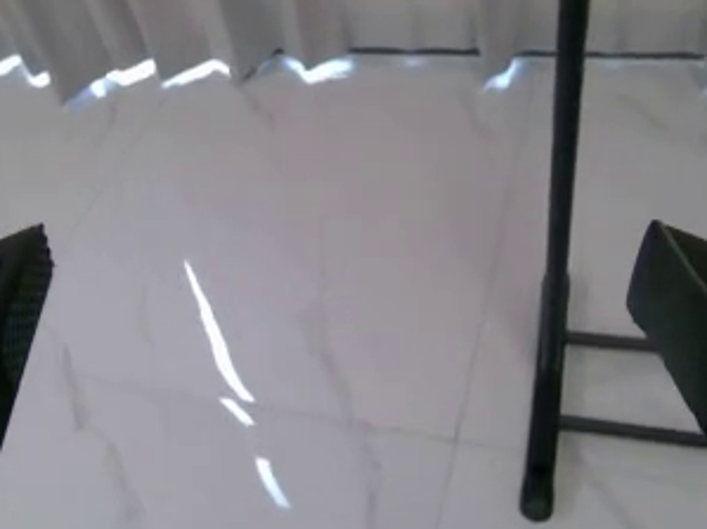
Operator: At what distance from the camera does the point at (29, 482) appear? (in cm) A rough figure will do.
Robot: Somewhere near 108cm.
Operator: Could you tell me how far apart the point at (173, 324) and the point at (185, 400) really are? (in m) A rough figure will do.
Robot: Approximately 0.15m.
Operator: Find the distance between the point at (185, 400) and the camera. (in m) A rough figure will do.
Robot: Its depth is about 1.15m.
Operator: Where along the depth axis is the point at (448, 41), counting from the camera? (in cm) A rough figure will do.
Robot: It's about 160cm away.
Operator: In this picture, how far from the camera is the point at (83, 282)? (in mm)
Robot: Maybe 1337mm.
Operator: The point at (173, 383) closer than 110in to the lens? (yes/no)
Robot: yes
